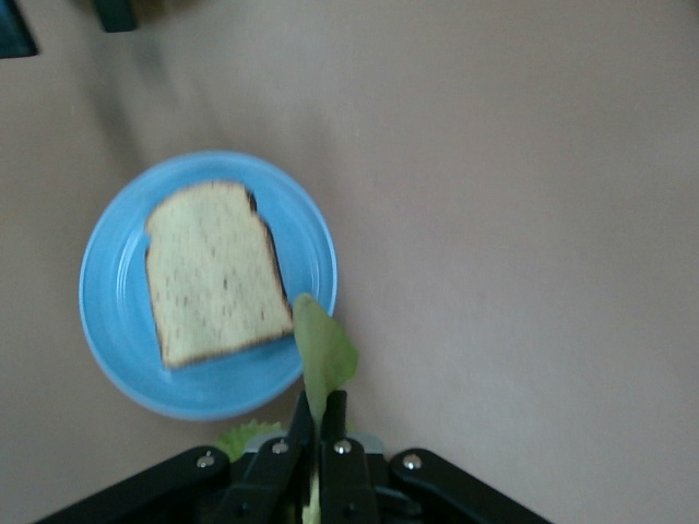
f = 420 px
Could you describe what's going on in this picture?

A slice of bread sits on a round blue plate on a plain greyish-beige surface. A black gripper reaches in from the bottom edge with a piece of leafy green between its fingers, its tip near the plate's rim. Parts of dark objects also show in the top left corner.

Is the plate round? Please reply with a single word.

Yes

checking depth order, the spot at column 142, row 361 or the point @ column 323, row 355 nearer the camera?

The point @ column 323, row 355

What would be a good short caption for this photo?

Gripper holding a leafy green beside bread

